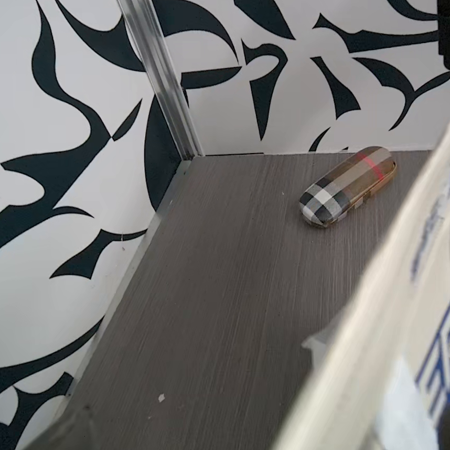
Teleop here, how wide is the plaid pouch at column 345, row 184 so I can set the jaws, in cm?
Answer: 6.0cm.
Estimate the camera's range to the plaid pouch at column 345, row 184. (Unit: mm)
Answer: 479mm.
